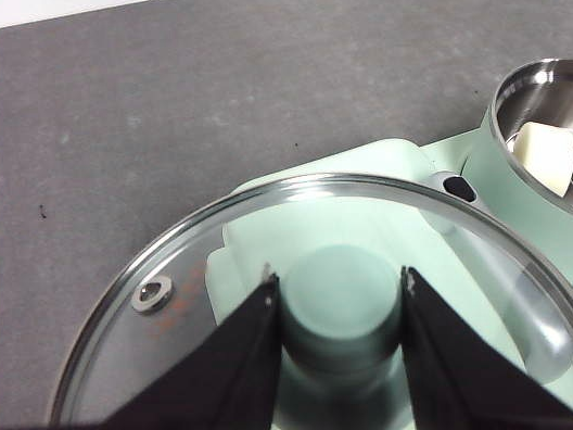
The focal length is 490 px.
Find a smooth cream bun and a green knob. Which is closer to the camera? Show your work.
Smooth cream bun: at (545, 156), depth ≈ 34.5 cm
Green knob: at (339, 316), depth ≈ 9.8 cm
Comparison: 9.8 < 34.5
Closer to the camera: green knob
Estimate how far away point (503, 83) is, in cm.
35.5
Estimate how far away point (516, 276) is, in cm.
17.3
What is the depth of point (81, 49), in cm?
55.5
